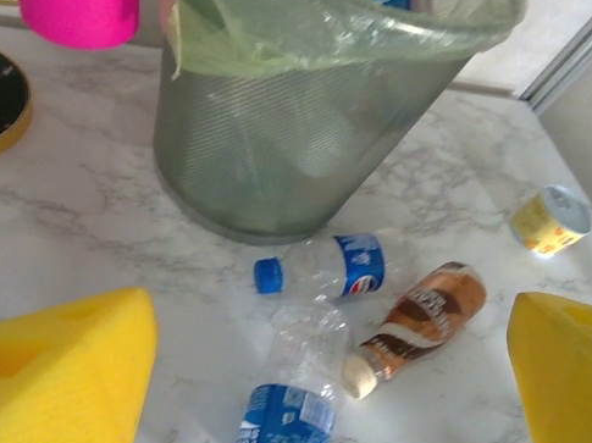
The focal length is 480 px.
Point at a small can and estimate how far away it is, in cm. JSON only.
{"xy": [553, 220], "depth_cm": 57.4}
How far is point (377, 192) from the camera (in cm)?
57.3
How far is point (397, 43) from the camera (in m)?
0.26
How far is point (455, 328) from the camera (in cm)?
43.6
